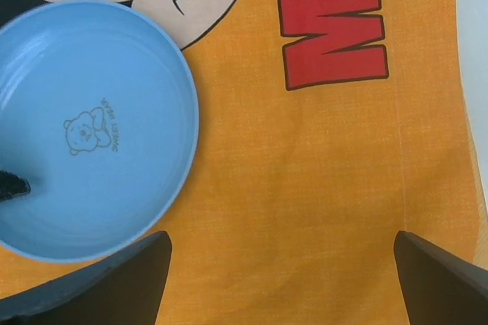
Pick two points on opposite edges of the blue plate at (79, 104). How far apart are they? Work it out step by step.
Actual size ≈ 19.6 cm
Edges: (79, 260), (80, 0)
Size in the image = √((80 − 79)² + (260 − 0)²) = 260 px
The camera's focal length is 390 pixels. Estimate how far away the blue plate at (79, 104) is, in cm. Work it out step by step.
Depth = focal length × actual size ÷ size in the image = 390 × 19.6 ÷ 260 = 29.4 cm
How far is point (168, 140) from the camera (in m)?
0.296
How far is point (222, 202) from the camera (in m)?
0.290
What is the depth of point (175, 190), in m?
0.270
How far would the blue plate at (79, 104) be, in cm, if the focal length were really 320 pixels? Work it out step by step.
Depth = focal length × actual size ÷ size in the image = 320 × 19.6 ÷ 260 = 24.1 cm
